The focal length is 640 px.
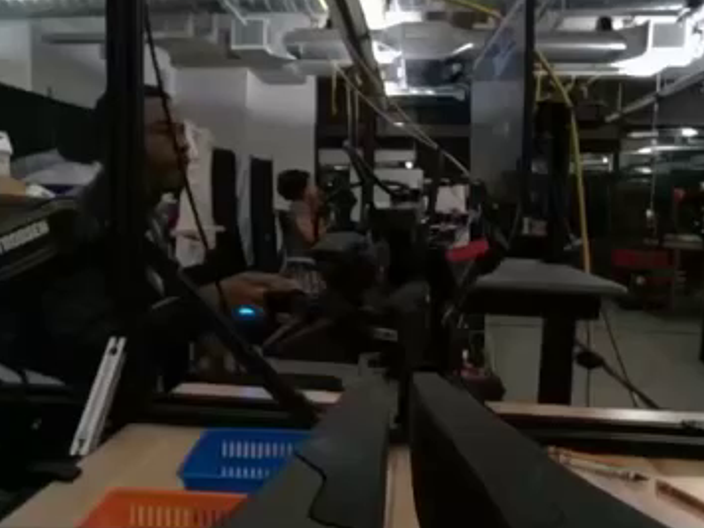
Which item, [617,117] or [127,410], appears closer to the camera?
[127,410]

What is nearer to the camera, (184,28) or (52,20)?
(52,20)

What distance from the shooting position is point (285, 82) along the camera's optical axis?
4.927 meters

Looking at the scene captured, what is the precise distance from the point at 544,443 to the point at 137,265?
528 millimetres

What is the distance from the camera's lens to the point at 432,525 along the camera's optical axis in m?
0.092

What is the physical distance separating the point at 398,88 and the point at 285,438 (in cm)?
458.5

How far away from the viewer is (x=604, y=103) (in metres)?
5.104

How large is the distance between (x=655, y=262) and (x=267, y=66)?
335.3 centimetres

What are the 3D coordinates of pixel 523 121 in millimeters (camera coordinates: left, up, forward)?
(-289, 241, 1111)

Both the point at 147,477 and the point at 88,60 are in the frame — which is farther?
the point at 88,60

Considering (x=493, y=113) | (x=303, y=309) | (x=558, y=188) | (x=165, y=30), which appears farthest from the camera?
(x=165, y=30)

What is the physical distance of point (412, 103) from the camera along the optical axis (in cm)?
495.9

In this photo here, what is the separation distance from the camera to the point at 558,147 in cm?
147.1

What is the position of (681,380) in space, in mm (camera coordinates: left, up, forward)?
(-1989, -709, 3910)

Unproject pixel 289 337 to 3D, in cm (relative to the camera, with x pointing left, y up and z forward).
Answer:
(5.9, -6.9, 60.1)

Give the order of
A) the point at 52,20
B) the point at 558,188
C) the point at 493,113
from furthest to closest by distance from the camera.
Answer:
1. the point at 52,20
2. the point at 558,188
3. the point at 493,113

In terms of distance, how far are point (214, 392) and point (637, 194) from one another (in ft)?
16.180

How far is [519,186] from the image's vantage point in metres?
1.113

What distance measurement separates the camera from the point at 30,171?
258.9 centimetres

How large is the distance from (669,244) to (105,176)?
16.380 feet

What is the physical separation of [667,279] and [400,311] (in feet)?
16.830

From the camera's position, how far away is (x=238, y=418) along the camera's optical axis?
773 millimetres

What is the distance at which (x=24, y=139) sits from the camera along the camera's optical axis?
2.657 metres
